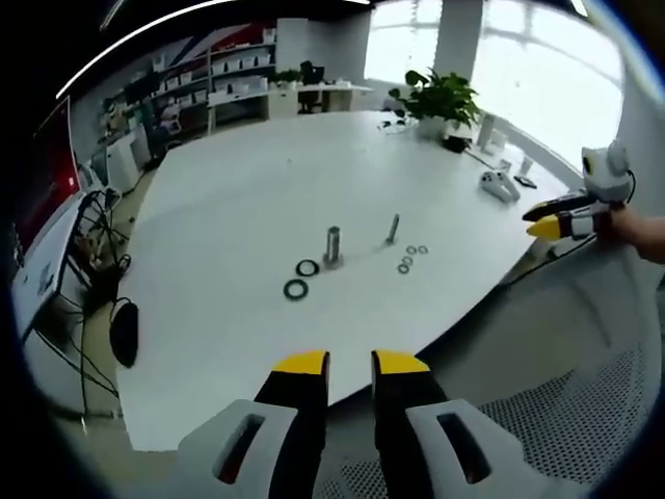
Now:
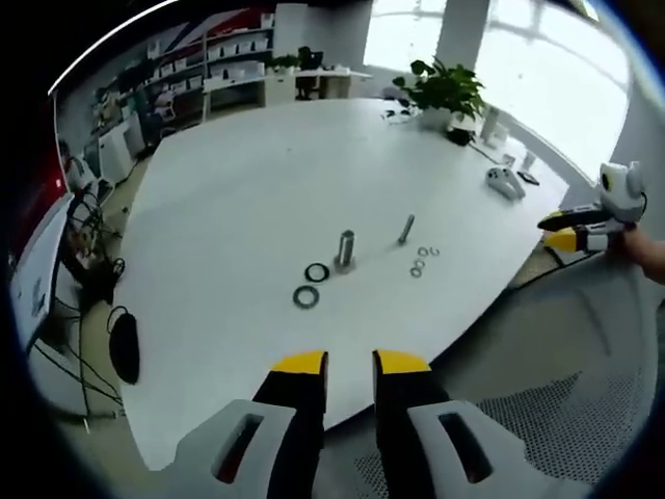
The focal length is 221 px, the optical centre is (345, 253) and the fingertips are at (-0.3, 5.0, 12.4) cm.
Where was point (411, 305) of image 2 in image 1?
[399, 299]
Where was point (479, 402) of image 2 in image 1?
[479, 405]
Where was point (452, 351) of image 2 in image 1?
[442, 344]
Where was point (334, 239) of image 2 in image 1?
[324, 239]
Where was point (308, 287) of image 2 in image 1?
[298, 281]
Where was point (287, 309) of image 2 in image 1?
[278, 302]
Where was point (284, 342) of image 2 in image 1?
[275, 334]
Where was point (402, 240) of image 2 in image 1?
[390, 239]
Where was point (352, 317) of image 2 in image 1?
[340, 309]
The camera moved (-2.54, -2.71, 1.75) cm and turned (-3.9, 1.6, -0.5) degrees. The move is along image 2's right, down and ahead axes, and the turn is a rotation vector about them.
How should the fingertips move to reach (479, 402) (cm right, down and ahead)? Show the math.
Match in image 1: (479, 405)
Lens distortion: too large to triangulate
Depth ≈ 20.7 cm
Right of the camera ≈ 18.2 cm
Down from the camera ≈ 20.3 cm
Offset = (right, down, depth) - fingertips = (18.2, 20.3, 20.7) - (-0.3, 5.0, 12.4) = (18.5, 15.3, 8.3) cm
Would the fingertips close on that exact spot? no
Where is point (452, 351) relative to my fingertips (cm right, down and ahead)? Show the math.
Match in image 1: (442, 344)
Lens distortion: too large to triangulate
Depth ≈ 26.1 cm
Right of the camera ≈ 14.9 cm
Down from the camera ≈ 13.7 cm
Offset = (right, down, depth) - fingertips = (14.9, 13.7, 26.1) - (-0.3, 5.0, 12.4) = (15.2, 8.7, 13.7) cm
Would the fingertips close on that exact spot? no
